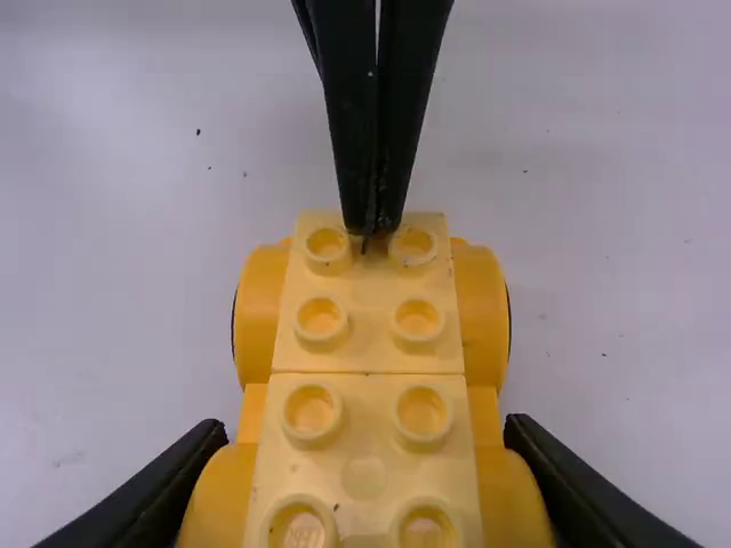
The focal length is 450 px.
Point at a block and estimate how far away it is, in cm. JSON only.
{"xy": [367, 456], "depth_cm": 6.6}
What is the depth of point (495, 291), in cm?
9.2
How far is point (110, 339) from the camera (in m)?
0.12
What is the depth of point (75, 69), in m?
0.21
